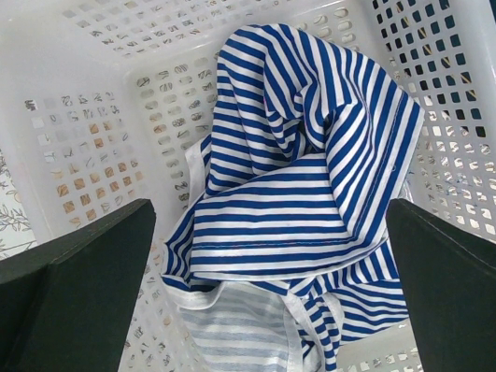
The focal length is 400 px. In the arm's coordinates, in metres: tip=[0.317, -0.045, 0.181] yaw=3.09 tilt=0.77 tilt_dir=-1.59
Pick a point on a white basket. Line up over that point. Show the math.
White basket: at (99, 42)
Where the gripper would land: (280, 157)
Offset right in the image ~ -0.121 m
Offset up in the image ~ 0.078 m
Image right, in the arm's axes = (cos(yaw), sin(yaw)) = (cos(3.09), sin(3.09)) = (-0.999, 0.052)
Image up, in the arm's axes = (-sin(yaw), cos(yaw)) = (-0.052, -0.999)
Move = offset right * image right + offset up * image up = -0.121 * (-0.999, 0.052) + 0.078 * (-0.052, -0.999) = (0.117, -0.084) m
Target = tip + move = (0.317, -0.045) + (0.117, -0.084) = (0.434, -0.129) m
Length of the move = sqrt(0.117**2 + (-0.084)**2) = 0.144 m
Lined up to begin with (within 0.02 m)? 0.144 >= 0.02, so no
